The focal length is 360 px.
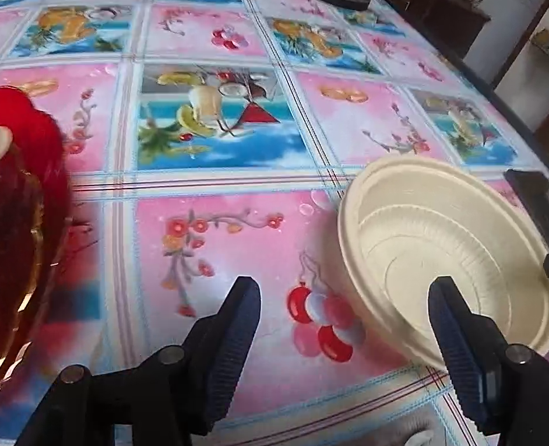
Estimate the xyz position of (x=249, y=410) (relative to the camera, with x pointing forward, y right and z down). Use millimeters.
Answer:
(144, -15, 83)

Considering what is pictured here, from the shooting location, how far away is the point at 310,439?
0.456 ft

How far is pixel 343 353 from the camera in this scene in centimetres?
17.2

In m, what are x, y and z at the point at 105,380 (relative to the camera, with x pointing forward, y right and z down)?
(0.076, -0.043, 0.039)

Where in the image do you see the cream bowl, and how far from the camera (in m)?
(434, 239), 0.225 m

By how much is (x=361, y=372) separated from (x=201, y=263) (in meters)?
0.098

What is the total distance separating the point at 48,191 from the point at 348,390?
0.171 meters

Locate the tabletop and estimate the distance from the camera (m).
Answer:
[218, 228], 0.203 m

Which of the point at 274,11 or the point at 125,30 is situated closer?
the point at 125,30

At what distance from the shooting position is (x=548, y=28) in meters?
0.929

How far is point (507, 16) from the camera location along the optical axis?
4.048 feet

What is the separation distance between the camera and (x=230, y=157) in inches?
9.43

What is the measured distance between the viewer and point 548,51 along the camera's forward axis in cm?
93.2

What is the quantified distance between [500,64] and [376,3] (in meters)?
1.161

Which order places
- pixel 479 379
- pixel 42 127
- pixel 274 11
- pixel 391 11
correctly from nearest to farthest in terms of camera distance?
pixel 479 379 < pixel 42 127 < pixel 274 11 < pixel 391 11

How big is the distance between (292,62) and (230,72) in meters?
0.079

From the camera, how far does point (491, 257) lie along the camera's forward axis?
212mm

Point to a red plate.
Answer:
(14, 239)

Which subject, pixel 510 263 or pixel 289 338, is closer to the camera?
pixel 289 338

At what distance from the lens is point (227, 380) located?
0.087 m
